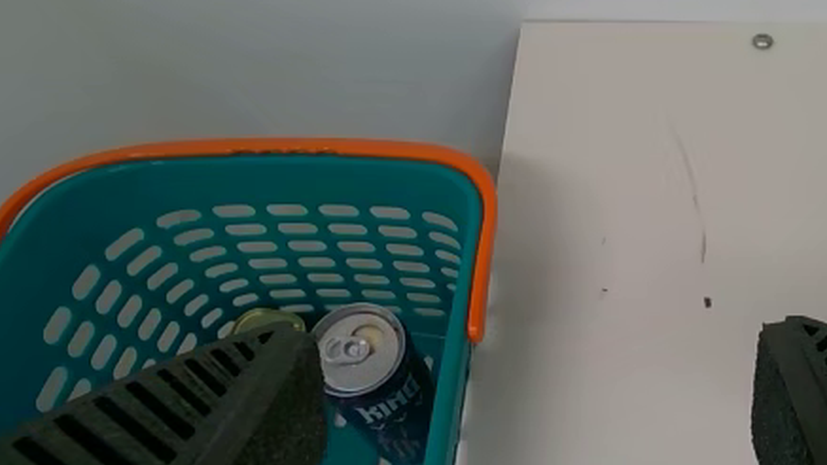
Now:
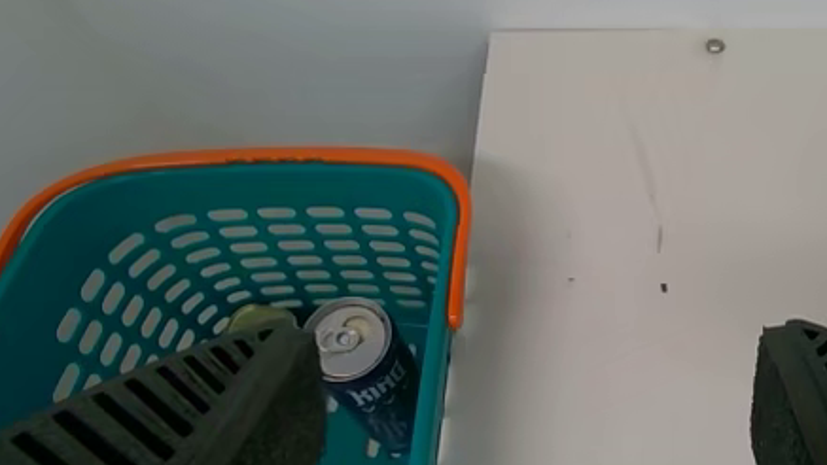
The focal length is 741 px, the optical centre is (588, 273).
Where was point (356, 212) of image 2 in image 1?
[372, 211]
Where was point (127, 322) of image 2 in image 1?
[123, 323]
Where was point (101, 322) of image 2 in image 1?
[94, 322]
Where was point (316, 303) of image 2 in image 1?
[327, 308]
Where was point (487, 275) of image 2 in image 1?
[512, 283]
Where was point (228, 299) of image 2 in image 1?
[233, 302]
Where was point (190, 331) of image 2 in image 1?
[192, 335]
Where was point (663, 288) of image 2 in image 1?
[706, 302]
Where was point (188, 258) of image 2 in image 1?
[191, 256]
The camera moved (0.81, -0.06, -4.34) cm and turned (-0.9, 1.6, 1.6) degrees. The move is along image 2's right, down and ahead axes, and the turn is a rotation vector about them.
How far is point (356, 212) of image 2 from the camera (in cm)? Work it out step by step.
Match in image 1: (372, 211)
Lens distortion: small
With the camera's turn undone = (372, 211) rotated by (0.9, -1.6, -1.6) degrees = (347, 205)
Shift in x = 347 - 356 = -9 px, too small to triangulate
Depth ~ 49.4 cm
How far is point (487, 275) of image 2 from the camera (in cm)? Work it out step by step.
Match in image 1: (512, 283)
Lens distortion: small
With the camera's turn undone = (512, 283) rotated by (0.9, -1.6, -1.6) degrees = (491, 274)
Shift in x = 491 - 487 = 4 px, too small to triangulate
Depth ~ 46.4 cm
